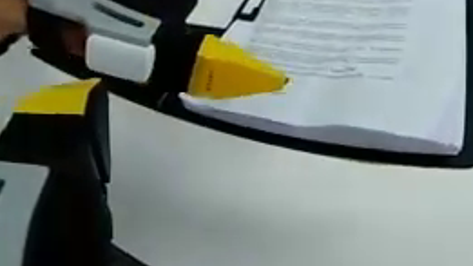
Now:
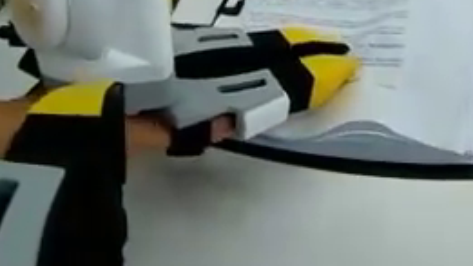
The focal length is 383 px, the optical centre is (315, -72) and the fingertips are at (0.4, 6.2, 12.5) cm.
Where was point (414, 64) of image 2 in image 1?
[408, 68]
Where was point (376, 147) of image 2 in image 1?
[370, 137]
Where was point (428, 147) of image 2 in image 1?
[417, 139]
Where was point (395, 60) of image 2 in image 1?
[392, 63]
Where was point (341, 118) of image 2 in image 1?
[340, 112]
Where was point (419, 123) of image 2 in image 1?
[410, 120]
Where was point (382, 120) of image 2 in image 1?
[377, 116]
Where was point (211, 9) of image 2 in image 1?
[227, 14]
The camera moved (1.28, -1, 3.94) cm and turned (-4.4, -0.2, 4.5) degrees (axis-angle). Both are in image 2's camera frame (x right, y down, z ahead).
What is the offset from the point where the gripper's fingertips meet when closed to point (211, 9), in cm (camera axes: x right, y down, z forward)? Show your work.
Same point in image 1: (227, 14)
Lens distortion: too large to triangulate
Depth ≈ 33.7 cm
Right of the camera ≈ -9.6 cm
Down from the camera ≈ 7.5 cm
Offset = (right, down, depth) − fingertips = (-9.6, 7.5, 33.7) − (0.4, 6.2, 12.5) = (-10.0, 1.3, 21.2) cm
Between the fingers? no
